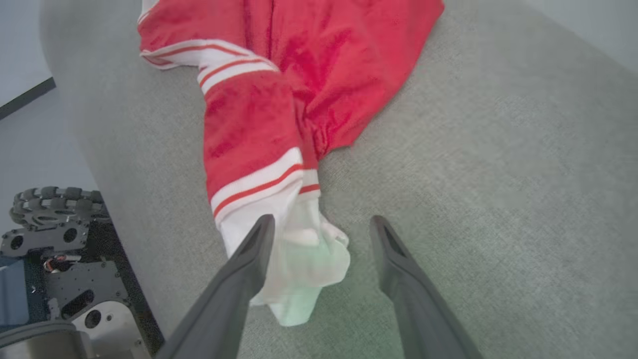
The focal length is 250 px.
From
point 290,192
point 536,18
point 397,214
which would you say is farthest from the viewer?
point 536,18

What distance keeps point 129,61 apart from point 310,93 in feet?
0.702

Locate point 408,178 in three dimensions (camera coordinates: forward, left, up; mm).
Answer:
(170, -62, 1)

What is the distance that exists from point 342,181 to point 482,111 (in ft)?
0.404

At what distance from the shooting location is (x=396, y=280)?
0.265ft

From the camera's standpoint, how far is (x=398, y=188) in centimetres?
16.8

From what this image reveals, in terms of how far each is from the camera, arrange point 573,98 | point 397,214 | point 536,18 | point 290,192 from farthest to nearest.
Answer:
point 536,18, point 573,98, point 397,214, point 290,192

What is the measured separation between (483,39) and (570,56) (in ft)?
0.279

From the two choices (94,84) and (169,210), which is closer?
(169,210)

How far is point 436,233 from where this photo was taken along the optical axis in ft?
0.513

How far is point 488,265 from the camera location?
0.148 m

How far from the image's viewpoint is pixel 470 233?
15.5 cm

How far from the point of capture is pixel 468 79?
202mm

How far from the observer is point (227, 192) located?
0.133 m

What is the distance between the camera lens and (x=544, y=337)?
133 mm

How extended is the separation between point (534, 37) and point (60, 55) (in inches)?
20.34

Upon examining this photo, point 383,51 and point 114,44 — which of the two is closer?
point 383,51

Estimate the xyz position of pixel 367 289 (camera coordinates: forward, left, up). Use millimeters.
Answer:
(147, -29, -66)

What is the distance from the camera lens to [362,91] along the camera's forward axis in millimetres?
171

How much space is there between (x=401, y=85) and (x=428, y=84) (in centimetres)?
2.5

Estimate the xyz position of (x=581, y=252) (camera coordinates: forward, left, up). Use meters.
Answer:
(0.149, -0.165, -0.046)

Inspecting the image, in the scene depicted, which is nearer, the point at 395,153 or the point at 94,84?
the point at 395,153

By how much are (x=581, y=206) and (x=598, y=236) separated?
2.1cm
